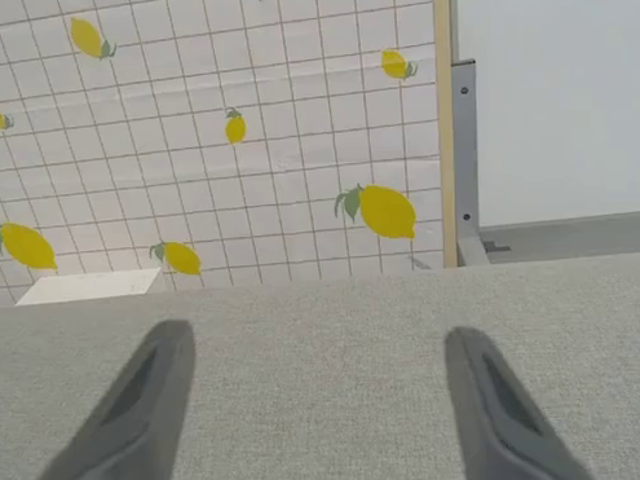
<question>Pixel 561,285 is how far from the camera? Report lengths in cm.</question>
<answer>40.6 centimetres</answer>
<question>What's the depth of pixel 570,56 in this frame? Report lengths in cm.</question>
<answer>96.9 centimetres</answer>
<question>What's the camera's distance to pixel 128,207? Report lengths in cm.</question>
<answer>94.0 centimetres</answer>
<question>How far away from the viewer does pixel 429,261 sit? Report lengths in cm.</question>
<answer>93.0 centimetres</answer>
